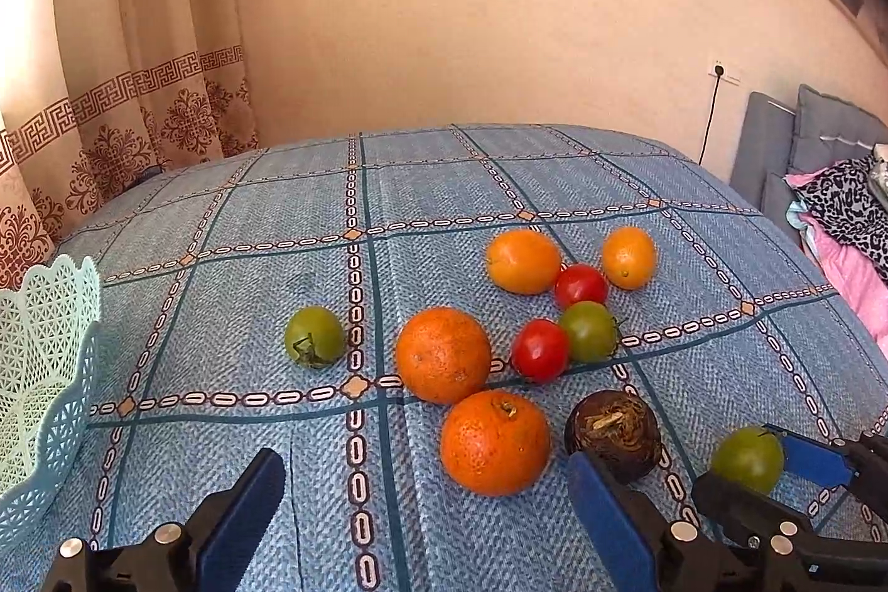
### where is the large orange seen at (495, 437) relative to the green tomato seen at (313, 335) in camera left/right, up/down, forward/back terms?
right: 7.1 cm, down: 3.4 cm, back: 4.6 cm

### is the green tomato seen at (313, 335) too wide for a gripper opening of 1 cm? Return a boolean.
true

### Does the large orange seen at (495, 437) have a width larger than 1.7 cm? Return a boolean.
true

